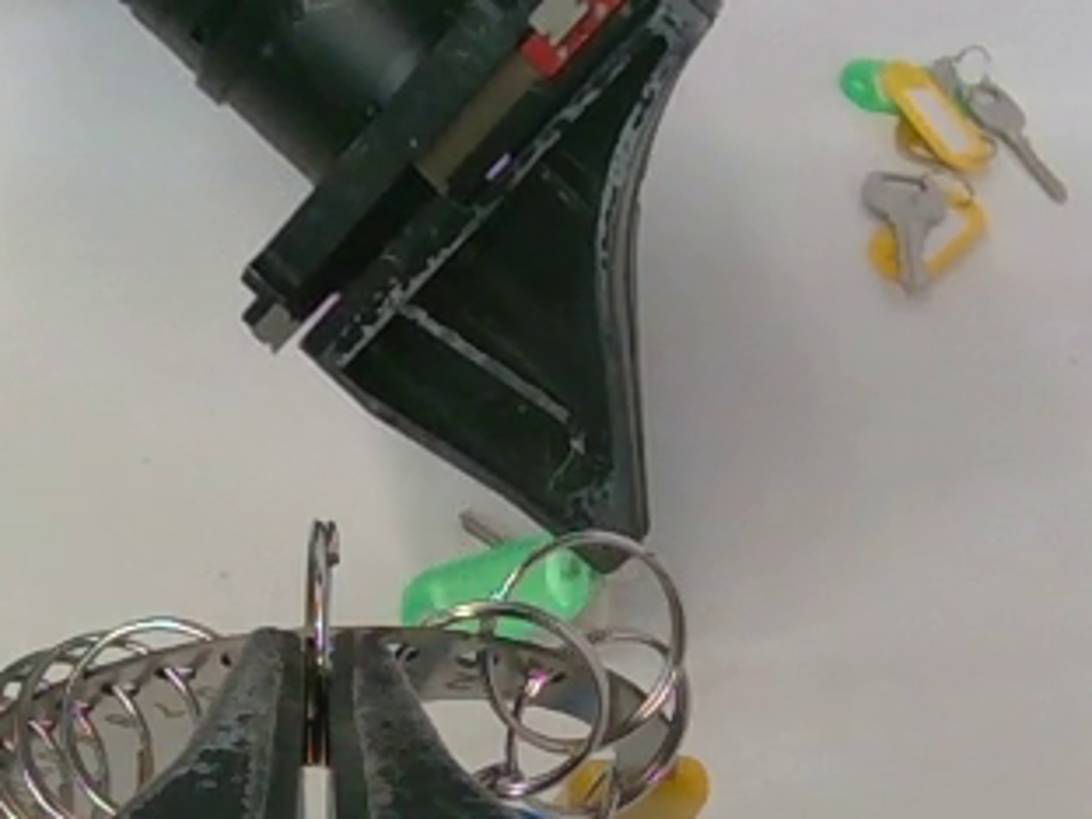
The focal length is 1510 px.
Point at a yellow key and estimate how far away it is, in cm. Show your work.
Position in the image: (936, 120)
Edges: (884, 67), (983, 166)
Span in pixels = √((983 − 884)² + (166 − 67)²) = 140 px
Real span ≈ 4.8 cm
Depth = focal length × real span ÷ span in pixels = 1510 × 4.8 ÷ 140 = 51.8 cm
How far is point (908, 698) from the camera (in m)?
0.38
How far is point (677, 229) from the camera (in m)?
0.46
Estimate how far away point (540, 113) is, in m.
0.27
